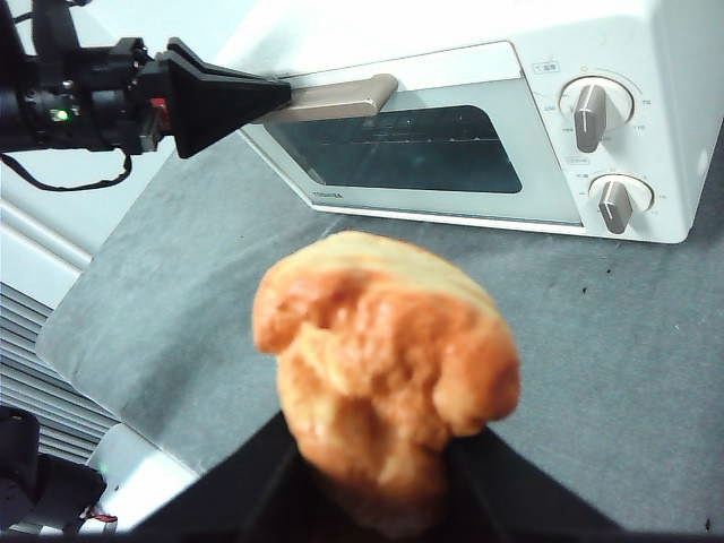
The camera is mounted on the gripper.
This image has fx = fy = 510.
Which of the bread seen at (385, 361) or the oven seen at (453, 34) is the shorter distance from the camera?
the bread
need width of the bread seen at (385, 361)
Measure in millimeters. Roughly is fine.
41 mm
